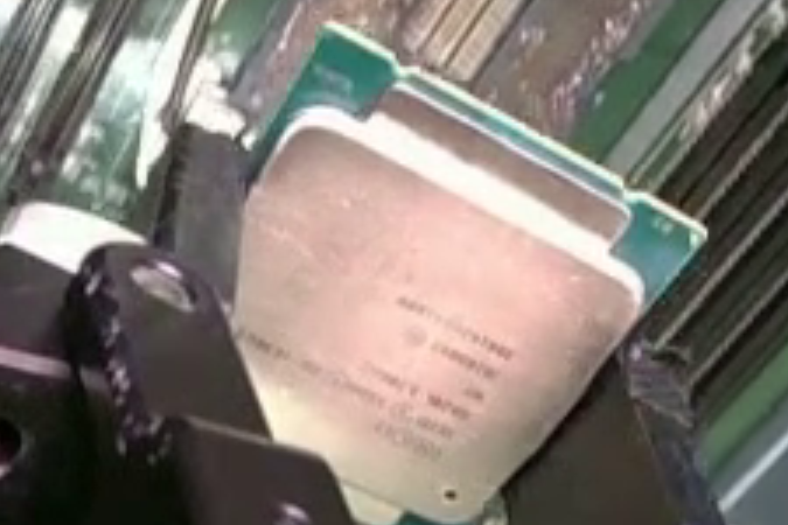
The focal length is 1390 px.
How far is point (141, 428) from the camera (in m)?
0.094
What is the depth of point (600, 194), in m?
0.141
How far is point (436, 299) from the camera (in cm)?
14.4
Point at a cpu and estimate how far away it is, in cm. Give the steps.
Pixel: (429, 330)
Edges: (246, 204), (574, 397)
Apparent size = √((574 - 246)² + (397 - 204)²) = 381 px
True size ≈ 4.2 cm
Depth = focal length × true size / apparent size = 1390 × 4.2 / 381 = 15.3 cm
